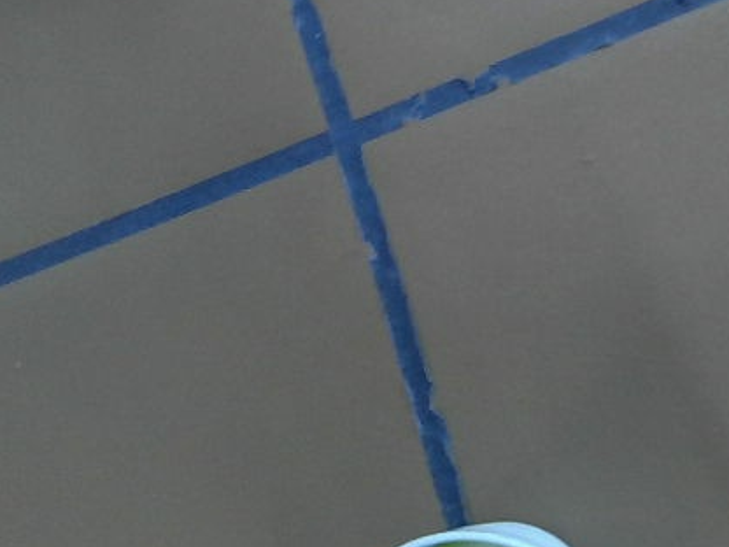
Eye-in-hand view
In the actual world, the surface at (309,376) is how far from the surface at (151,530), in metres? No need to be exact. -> 0.08
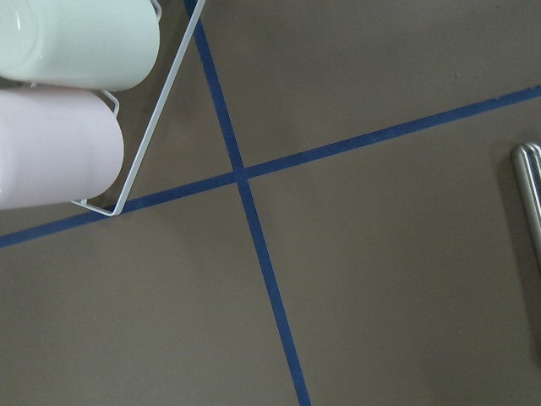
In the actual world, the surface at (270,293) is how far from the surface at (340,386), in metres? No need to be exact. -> 0.10
